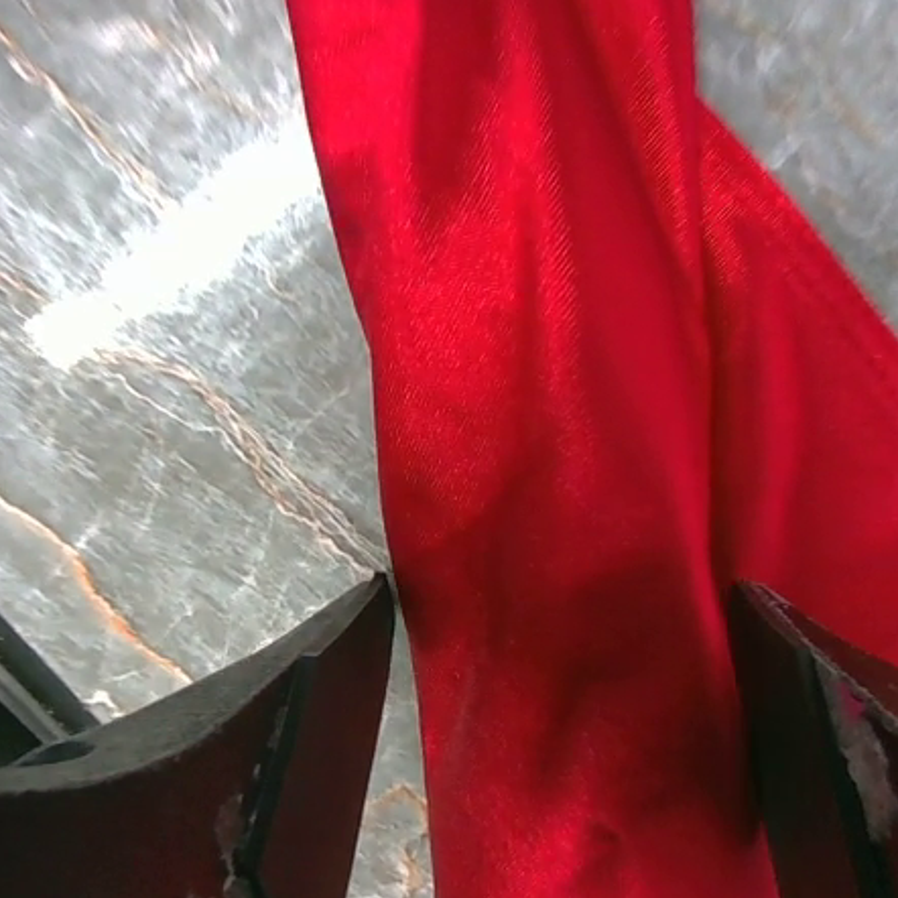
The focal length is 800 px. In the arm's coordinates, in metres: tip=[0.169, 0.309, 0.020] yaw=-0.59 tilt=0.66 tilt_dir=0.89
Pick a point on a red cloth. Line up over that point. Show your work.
Red cloth: at (643, 397)
Spot straight below the gripper: (558, 600)
Offset right in the image ~ 0.014 m
Offset up in the image ~ 0.038 m
Image right, in the arm's axes = (cos(yaw), sin(yaw)) = (cos(-0.59), sin(-0.59)) = (0.831, -0.556)
Image up, in the arm's axes = (-sin(yaw), cos(yaw)) = (0.556, 0.831)
Move = offset right * image right + offset up * image up = 0.014 * (0.831, -0.556) + 0.038 * (0.556, 0.831) = (0.033, 0.024) m
Goal = tip + move = (0.169, 0.309) + (0.033, 0.024) = (0.202, 0.333) m
Distance to move = sqrt(0.033**2 + 0.024**2) = 0.041 m
Lined up before moving (within 0.02 m)? 0.041 >= 0.02, so no
